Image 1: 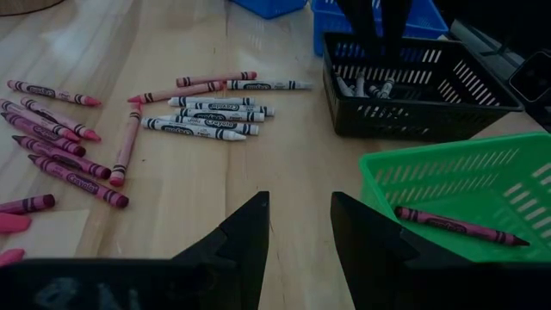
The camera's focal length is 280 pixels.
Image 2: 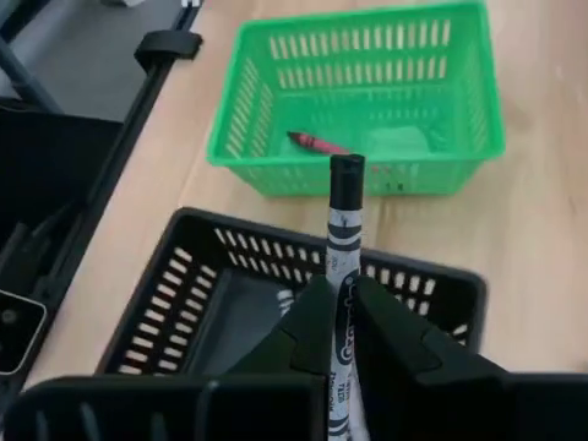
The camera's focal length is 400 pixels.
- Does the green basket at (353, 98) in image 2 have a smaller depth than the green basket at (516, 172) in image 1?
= No.
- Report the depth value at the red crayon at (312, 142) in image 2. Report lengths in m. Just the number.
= 0.268
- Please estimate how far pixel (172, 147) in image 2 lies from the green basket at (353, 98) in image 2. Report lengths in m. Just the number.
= 0.139
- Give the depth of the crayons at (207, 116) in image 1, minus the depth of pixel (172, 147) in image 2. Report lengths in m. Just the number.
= -0.046
